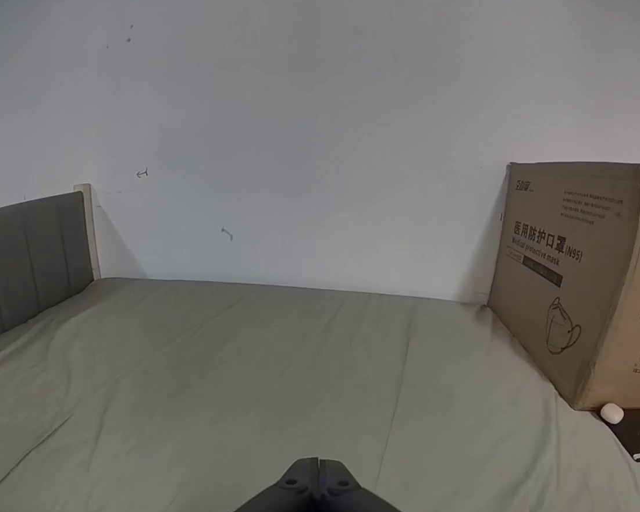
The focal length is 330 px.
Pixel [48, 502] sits 23.7 cm from the camera.
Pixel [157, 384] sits 52.1 cm from the camera.
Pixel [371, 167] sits 103.6 cm from the camera.
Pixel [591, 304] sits 52.3 cm from the camera.
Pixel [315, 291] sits 107.4 cm from the camera.
